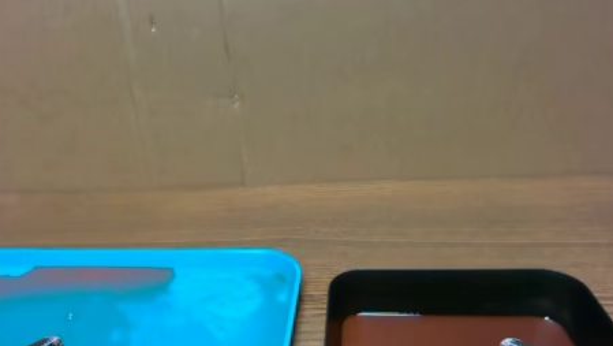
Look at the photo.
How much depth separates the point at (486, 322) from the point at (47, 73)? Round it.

approximately 28 cm

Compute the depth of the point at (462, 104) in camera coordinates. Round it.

approximately 59 cm

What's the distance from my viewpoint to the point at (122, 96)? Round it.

approximately 63 cm

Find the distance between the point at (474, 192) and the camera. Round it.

approximately 58 cm

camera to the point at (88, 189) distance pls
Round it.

approximately 69 cm

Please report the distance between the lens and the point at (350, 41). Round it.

approximately 57 cm

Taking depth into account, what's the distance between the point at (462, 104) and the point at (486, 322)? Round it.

approximately 32 cm

